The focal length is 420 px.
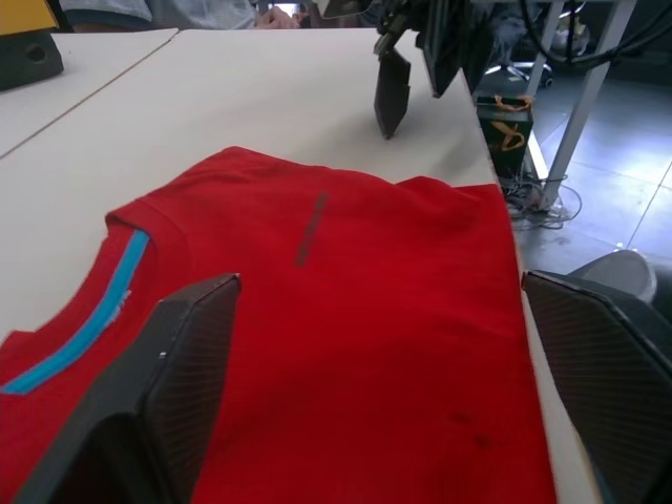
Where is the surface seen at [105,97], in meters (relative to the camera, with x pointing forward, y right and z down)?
(0.456, -0.258, -0.173)

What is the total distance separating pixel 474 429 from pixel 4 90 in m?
0.609

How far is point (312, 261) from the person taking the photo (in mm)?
220

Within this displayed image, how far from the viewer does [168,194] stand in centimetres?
27.8

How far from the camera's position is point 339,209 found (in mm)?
255

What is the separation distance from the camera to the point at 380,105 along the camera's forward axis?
0.314 m

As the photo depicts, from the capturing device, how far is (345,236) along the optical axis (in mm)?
235

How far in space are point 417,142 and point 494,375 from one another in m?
0.208

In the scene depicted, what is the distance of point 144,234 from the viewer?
0.804 feet

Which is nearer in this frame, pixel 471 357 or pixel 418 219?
pixel 471 357

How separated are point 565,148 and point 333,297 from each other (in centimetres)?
124.3

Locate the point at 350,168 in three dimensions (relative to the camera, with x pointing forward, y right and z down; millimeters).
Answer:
(295, 10, -59)

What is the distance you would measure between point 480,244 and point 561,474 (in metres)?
0.118

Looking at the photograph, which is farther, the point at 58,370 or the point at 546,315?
the point at 58,370

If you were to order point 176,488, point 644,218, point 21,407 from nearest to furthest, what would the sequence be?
point 176,488 → point 21,407 → point 644,218

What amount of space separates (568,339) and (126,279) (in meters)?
0.209

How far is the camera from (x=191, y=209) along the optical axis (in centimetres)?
26.3

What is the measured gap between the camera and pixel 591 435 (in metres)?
0.074

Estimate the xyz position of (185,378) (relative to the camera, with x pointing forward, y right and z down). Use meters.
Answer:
(0.065, -0.024, 0.020)

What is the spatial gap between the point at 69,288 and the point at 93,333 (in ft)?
0.144

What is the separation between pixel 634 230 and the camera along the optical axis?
4.069 ft

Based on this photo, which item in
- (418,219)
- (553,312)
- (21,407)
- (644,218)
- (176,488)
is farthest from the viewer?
(644,218)

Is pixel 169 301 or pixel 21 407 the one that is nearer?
pixel 169 301
